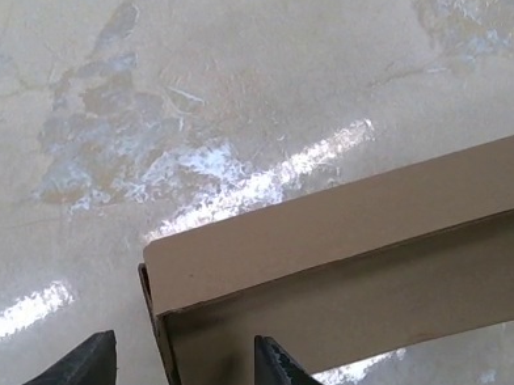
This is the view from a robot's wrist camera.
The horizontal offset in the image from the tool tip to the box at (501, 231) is 0.097 meters to the right.
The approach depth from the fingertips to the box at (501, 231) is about 0.029 meters.
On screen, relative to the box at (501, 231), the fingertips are lower.
